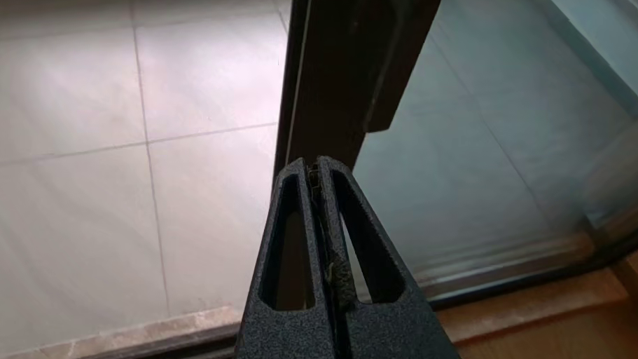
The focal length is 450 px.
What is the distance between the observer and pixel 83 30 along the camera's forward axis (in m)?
1.63

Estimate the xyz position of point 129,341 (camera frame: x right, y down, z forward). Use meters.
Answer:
(-0.472, 0.403, 1.074)

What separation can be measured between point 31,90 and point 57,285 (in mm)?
730

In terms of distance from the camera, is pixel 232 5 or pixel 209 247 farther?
pixel 232 5

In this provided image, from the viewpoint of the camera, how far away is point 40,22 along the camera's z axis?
161.3 cm

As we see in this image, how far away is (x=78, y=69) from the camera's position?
1541mm

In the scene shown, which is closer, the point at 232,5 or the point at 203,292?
the point at 203,292

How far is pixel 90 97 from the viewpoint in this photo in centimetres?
149.4

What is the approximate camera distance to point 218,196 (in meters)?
1.38

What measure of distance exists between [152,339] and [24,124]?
84.2cm

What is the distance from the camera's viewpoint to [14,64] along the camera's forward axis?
1505mm

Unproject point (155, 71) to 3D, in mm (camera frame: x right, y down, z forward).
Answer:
(-595, -392, 1589)

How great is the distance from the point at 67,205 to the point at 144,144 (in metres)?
0.31

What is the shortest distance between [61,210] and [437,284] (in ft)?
3.66

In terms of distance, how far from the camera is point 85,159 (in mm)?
1359

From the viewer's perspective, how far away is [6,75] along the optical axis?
1.48 metres

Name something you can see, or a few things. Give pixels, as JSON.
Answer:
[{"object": "handle", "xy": [402, 29]}, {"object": "frame post", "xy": [321, 70]}]
